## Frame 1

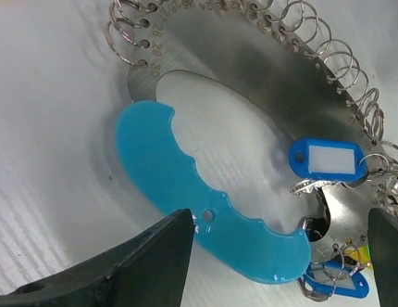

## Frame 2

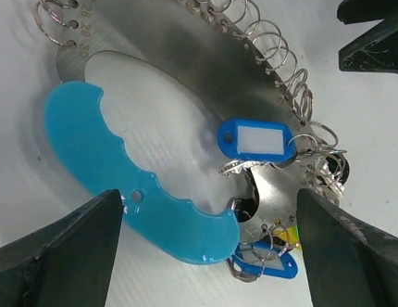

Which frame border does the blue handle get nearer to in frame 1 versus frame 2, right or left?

right

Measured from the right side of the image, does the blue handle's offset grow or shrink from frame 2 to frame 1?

shrink

